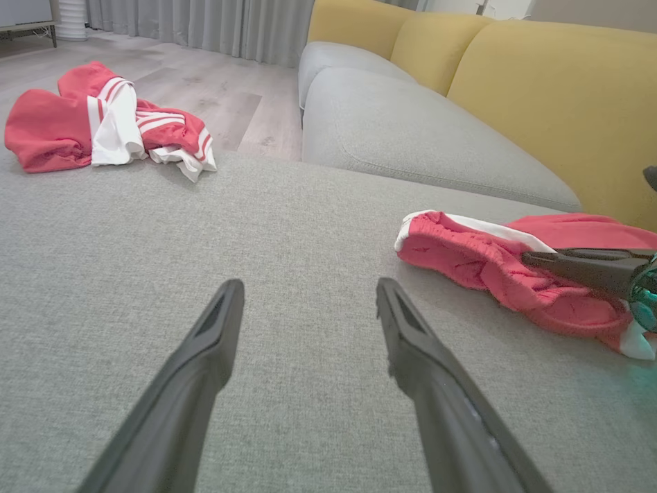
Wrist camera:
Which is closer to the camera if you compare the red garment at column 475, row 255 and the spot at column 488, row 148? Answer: The red garment at column 475, row 255.
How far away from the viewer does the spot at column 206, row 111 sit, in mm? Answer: 1739 millimetres.
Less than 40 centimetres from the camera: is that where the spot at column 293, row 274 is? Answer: Yes.
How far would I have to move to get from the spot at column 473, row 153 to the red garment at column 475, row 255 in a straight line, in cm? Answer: 55 centimetres.
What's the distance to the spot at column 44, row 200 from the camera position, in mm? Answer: 259 millimetres.
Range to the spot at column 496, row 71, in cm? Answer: 123 centimetres.
